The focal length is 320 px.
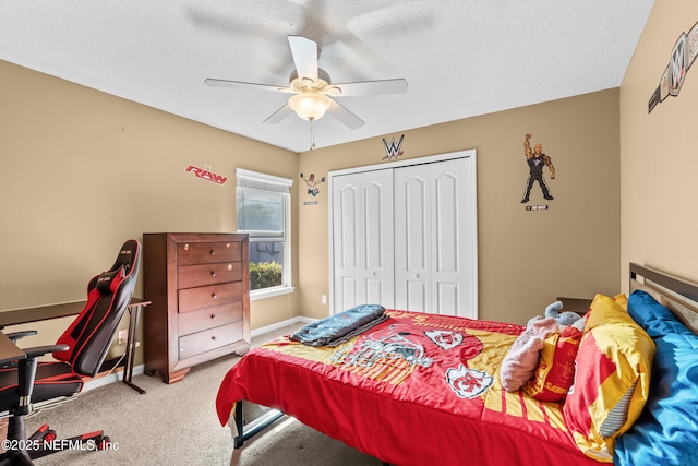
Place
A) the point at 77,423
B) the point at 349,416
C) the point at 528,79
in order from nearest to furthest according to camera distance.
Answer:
the point at 349,416
the point at 77,423
the point at 528,79

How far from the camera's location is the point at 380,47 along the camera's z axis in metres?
2.24

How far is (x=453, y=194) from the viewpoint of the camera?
3688 millimetres

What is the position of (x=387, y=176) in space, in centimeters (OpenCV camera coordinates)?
(51, -74, 416)

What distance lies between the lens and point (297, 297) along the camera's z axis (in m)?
4.93

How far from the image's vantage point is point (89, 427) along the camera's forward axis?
224 cm

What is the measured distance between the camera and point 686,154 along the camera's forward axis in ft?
4.58

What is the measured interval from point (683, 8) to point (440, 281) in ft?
9.28

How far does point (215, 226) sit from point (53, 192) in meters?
1.48

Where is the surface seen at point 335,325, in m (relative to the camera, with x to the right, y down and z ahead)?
(-0.10, 0.68, 2.35)

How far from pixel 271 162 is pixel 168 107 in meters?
1.51

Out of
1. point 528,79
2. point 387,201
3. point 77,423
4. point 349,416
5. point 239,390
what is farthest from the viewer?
point 387,201

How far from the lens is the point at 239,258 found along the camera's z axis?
11.7ft

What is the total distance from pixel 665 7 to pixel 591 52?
694 millimetres

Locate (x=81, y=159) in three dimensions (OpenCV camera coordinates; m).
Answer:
(-2.31, -0.63, 2.75)

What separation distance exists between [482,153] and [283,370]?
3.00 m

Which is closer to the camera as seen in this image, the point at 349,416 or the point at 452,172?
the point at 349,416

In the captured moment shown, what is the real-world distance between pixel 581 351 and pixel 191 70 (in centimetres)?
307

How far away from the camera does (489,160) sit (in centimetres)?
347

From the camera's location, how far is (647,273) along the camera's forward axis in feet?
5.92

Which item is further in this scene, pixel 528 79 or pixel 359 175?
pixel 359 175

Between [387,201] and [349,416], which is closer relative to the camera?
[349,416]

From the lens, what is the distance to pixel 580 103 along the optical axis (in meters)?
2.98
